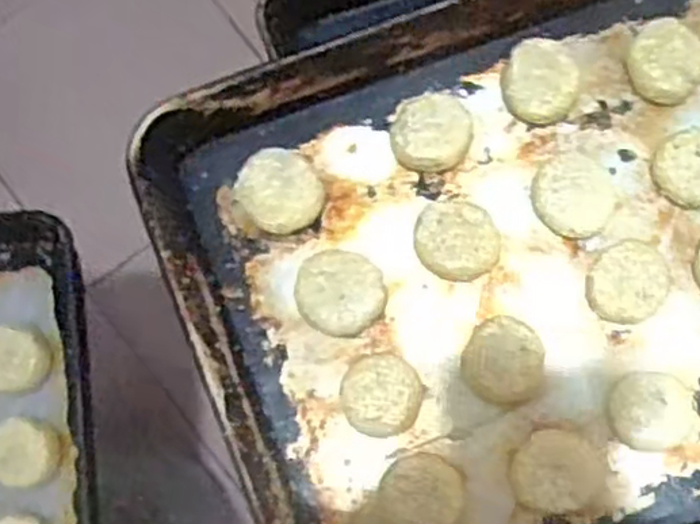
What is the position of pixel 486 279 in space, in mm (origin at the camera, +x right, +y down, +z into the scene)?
(96, 12, 602)

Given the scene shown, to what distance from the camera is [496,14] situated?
0.61m

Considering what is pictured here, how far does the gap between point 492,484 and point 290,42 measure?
0.36 metres

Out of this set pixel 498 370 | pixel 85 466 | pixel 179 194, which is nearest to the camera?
pixel 498 370

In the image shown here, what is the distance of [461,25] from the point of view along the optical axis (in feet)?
2.03

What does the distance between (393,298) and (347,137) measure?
0.12 metres

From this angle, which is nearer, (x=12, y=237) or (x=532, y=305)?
(x=532, y=305)

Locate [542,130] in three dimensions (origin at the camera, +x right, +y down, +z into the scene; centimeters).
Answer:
(13.9, -9.5, 62.1)

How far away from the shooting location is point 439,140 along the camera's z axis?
608mm

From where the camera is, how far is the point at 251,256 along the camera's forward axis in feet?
2.09

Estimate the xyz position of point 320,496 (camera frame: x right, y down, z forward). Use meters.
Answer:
(-0.020, 0.160, 0.587)

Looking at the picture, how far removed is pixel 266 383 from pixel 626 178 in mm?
290

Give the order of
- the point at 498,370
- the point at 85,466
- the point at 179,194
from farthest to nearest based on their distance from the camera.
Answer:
the point at 85,466
the point at 179,194
the point at 498,370

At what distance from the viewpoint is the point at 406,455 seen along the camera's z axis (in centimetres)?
56.8

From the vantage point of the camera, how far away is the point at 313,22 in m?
0.69

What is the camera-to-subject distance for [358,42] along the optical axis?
623 mm

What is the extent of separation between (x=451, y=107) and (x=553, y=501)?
278mm

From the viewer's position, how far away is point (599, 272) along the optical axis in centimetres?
57.1

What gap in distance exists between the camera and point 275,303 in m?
0.62

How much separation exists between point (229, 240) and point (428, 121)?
16.2 cm

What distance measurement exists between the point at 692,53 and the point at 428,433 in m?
0.32

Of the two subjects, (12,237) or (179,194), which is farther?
(12,237)
